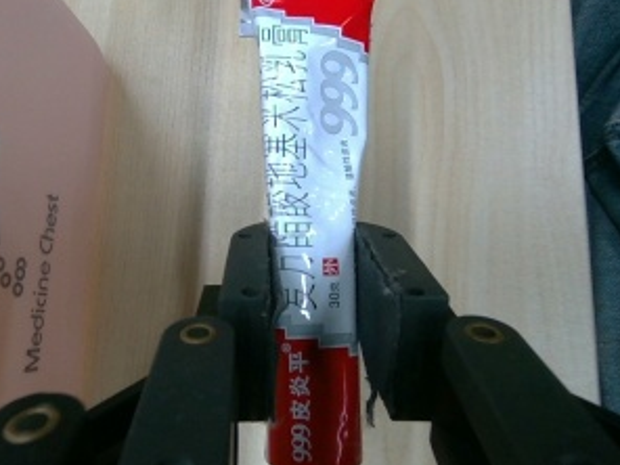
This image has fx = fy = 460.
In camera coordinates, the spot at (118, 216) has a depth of 6.9 in.
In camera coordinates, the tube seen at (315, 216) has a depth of 3.5 in.
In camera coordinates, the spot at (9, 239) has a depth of 4.8 in.
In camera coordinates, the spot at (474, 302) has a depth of 6.5 in.
